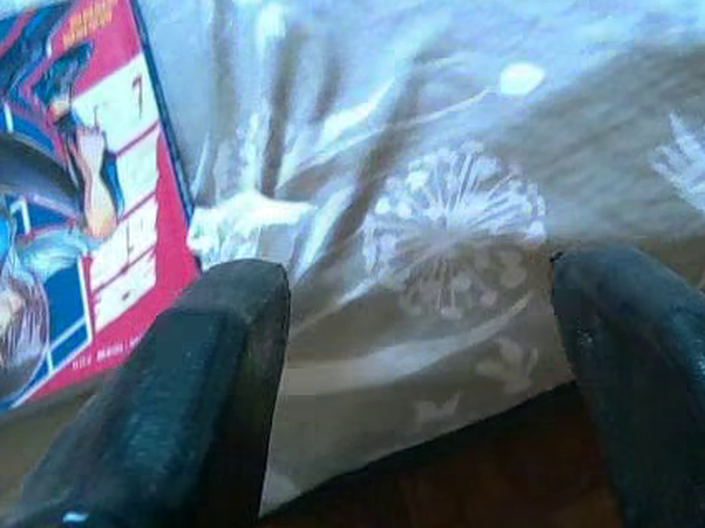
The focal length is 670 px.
depth of the spot at <5, 151> Answer: roughly 0.334 metres
Report the depth value at the spot at <598, 203>. Answer: roughly 0.301 metres
What's the depth to the spot at <274, 193>? Answer: roughly 0.311 metres
